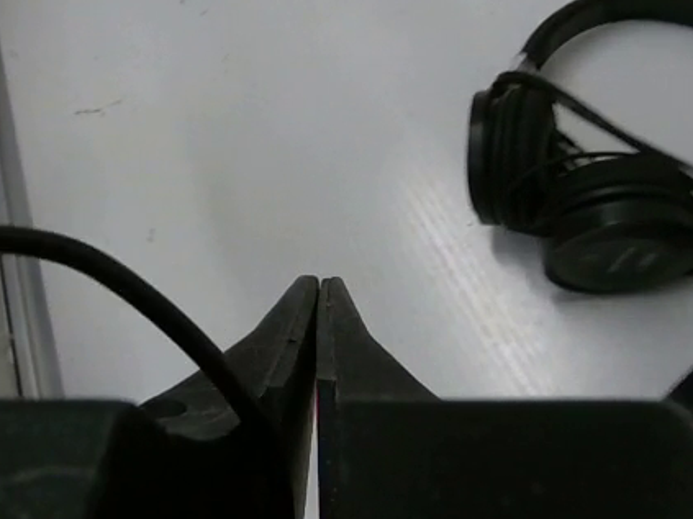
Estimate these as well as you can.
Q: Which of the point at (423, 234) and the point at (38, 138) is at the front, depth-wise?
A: the point at (423, 234)
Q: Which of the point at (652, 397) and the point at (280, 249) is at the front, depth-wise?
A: the point at (652, 397)
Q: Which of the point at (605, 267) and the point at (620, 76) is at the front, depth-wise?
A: the point at (605, 267)
